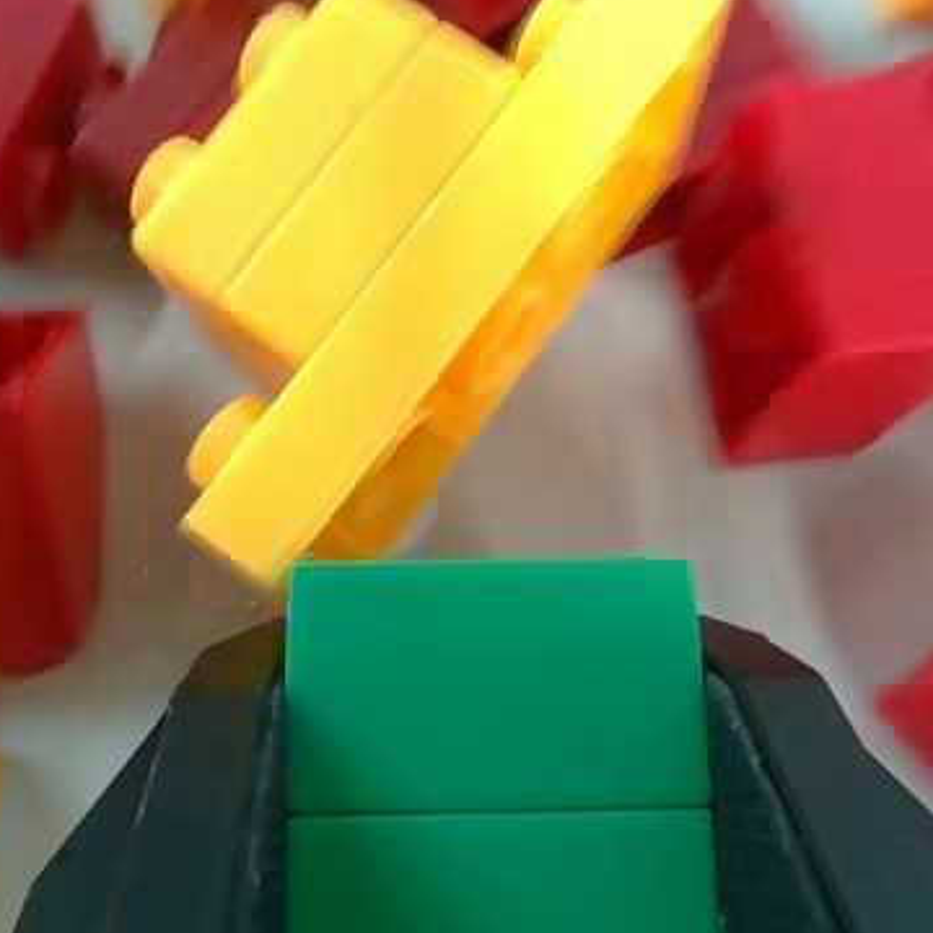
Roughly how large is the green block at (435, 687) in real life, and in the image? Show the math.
Real size: about 3.2 cm
Endpoints: (289, 690), (701, 682)
Apparent size = sqrt((701 - 289)^2 + (690 - 682)^2) = 412 px
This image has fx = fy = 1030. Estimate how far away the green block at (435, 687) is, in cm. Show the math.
Depth = focal length * real size / apparent size = 1030 * 3.2 / 412 = 8.0 cm
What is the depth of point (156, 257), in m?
0.094
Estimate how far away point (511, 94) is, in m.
0.094
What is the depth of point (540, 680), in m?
0.080
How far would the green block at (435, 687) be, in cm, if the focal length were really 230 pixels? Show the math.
Depth = focal length * real size / apparent size = 230 * 3.2 / 412 = 1.8 cm
